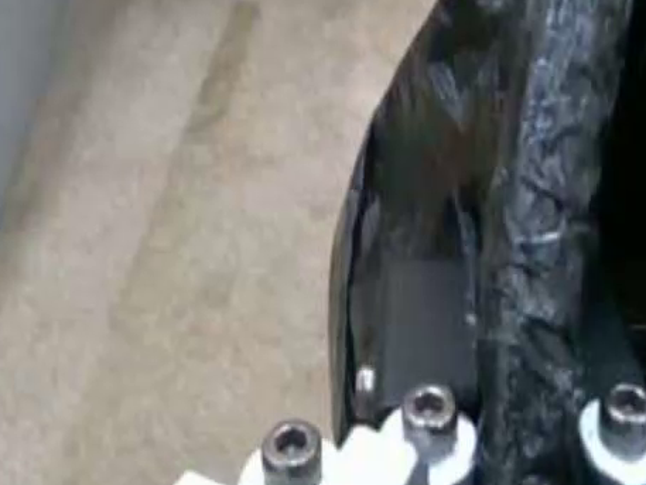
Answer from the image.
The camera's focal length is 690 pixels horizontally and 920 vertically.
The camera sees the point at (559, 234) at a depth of 0.090 meters.
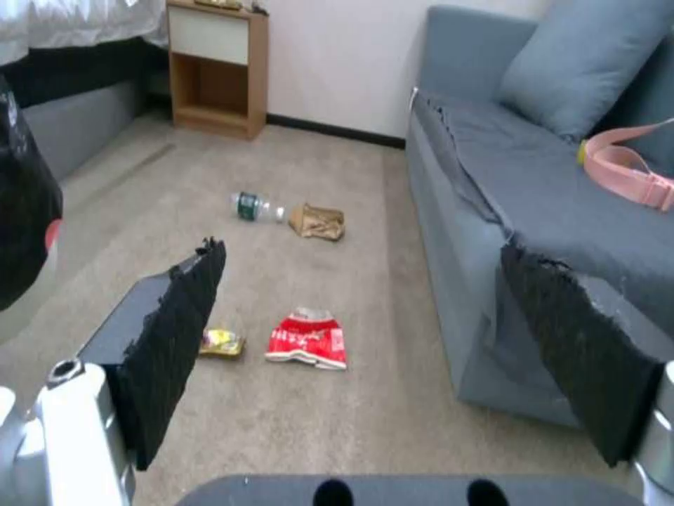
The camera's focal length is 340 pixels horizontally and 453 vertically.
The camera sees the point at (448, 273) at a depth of 0.795 meters.
